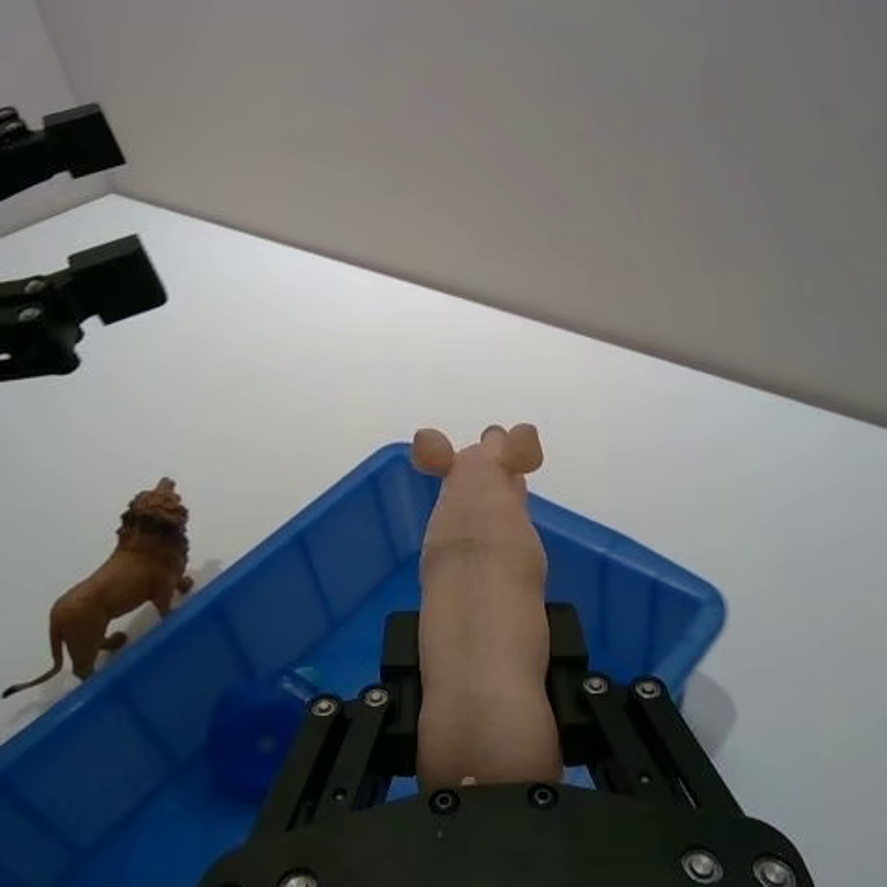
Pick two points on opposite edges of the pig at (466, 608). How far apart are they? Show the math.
True size ~ 2.7 cm
Opposite edges: (420, 611), (544, 604)
Apparent size = sqrt((544 - 420)**2 + (611 - 604)**2) = 124 px
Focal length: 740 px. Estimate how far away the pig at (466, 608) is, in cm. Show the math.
Distance from the camera = focal length * true size / apparent size = 740 * 2.7 / 124 = 16.1 cm
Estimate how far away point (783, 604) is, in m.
0.353
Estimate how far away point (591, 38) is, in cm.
43.7
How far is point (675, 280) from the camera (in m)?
0.490
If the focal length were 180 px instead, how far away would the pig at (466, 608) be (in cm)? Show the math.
Distance from the camera = focal length * true size / apparent size = 180 * 2.7 / 124 = 3.9 cm
